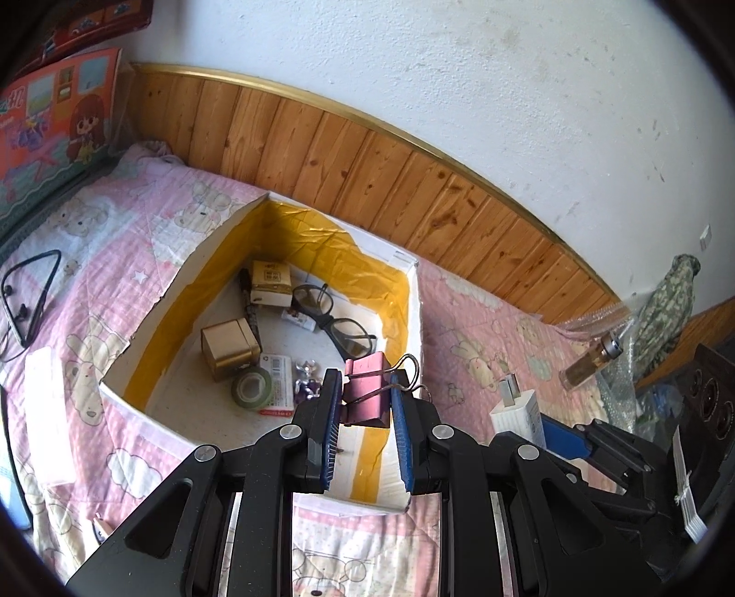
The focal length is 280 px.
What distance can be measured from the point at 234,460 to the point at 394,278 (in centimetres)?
34.2

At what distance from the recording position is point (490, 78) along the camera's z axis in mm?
350

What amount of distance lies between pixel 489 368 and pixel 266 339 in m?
0.392

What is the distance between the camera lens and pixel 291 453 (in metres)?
0.072

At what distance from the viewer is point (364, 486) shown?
0.748ft

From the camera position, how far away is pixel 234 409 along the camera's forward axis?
25.9 cm

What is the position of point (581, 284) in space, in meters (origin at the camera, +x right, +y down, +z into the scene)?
(0.625, -0.058, 0.635)

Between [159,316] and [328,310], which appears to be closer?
[159,316]

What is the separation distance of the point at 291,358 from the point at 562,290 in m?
0.740

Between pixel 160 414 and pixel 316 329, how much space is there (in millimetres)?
226

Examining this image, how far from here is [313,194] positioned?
1.794 ft

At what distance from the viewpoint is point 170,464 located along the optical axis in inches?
7.41

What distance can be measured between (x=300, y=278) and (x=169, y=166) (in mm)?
399

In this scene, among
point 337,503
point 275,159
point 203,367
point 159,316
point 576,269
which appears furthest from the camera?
point 576,269

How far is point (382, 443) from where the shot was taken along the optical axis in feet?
0.778

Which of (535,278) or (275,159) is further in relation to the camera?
(535,278)

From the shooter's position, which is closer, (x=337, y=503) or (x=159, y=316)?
(x=337, y=503)

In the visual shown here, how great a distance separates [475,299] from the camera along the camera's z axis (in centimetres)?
62.4

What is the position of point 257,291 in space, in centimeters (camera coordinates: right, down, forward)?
(-13.0, -1.6, 33.2)

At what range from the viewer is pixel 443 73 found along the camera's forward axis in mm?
361

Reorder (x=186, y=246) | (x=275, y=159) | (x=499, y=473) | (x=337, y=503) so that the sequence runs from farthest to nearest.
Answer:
(x=275, y=159)
(x=186, y=246)
(x=337, y=503)
(x=499, y=473)

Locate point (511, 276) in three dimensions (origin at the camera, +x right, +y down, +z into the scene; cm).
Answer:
(37.3, -7.2, 64.7)

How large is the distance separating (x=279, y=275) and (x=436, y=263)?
15.82 inches
